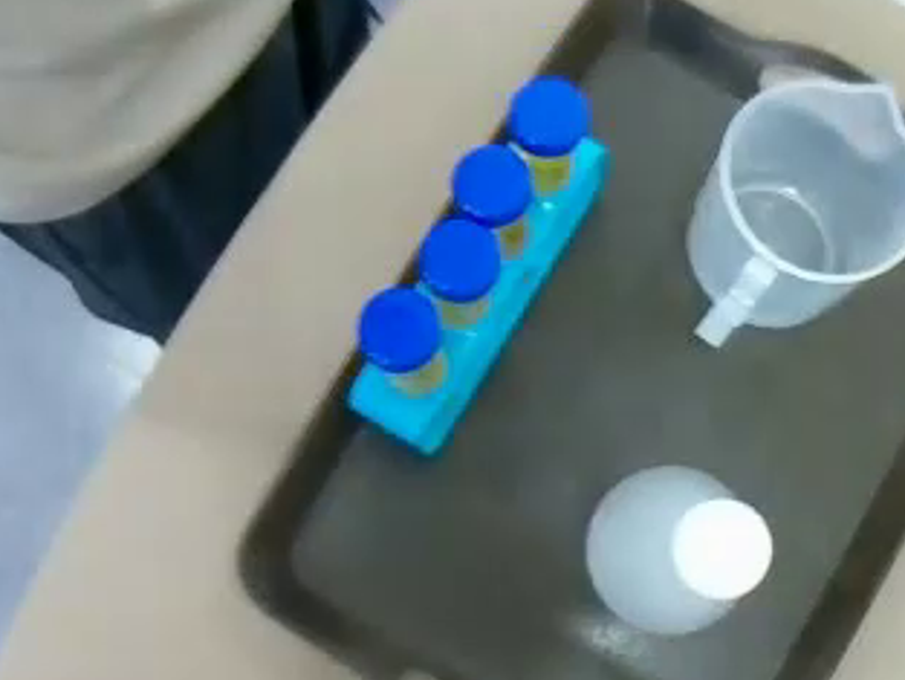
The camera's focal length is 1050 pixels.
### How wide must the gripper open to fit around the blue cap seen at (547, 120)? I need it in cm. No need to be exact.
4cm

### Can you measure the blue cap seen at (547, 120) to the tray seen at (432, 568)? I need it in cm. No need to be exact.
23cm

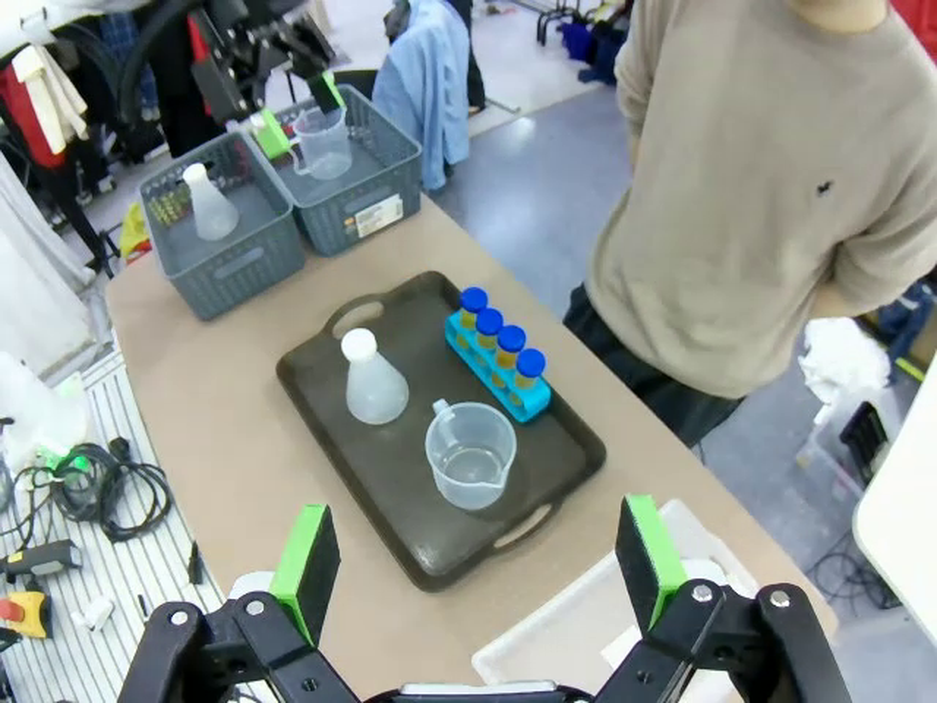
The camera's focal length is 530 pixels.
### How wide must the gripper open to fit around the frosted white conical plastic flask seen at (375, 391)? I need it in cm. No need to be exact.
7cm

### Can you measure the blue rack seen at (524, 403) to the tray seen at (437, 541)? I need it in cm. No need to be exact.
20cm

